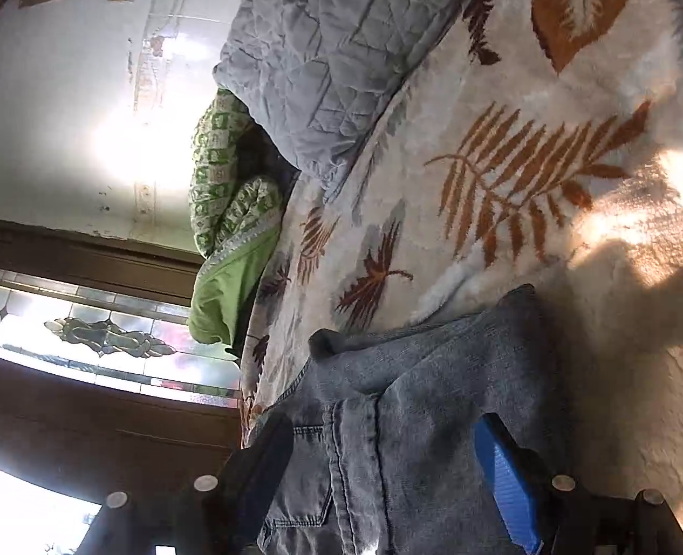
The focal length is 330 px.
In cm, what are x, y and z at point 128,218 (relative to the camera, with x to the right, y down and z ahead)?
(-92.5, -28.7, 121.0)

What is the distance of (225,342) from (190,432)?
43.2cm

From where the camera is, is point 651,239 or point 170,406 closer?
point 651,239

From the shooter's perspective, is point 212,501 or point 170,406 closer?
point 212,501

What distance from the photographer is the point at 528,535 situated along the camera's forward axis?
0.052 metres

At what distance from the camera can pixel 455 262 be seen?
20.4cm

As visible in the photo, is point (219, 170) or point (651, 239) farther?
point (219, 170)

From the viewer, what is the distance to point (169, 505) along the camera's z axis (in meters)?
0.063

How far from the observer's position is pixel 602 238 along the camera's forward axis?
0.342ft

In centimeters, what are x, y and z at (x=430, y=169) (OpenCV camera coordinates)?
(7.2, -9.3, 26.3)

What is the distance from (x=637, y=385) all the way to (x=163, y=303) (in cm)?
134.2

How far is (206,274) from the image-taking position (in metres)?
0.695

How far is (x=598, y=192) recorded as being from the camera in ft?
0.354

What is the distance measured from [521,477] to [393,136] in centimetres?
35.3

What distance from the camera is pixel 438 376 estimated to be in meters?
0.151

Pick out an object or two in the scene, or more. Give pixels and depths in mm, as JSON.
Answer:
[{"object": "jeans", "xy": [429, 380], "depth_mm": 157}]

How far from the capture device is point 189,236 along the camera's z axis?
1.304 metres

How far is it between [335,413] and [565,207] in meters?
0.200
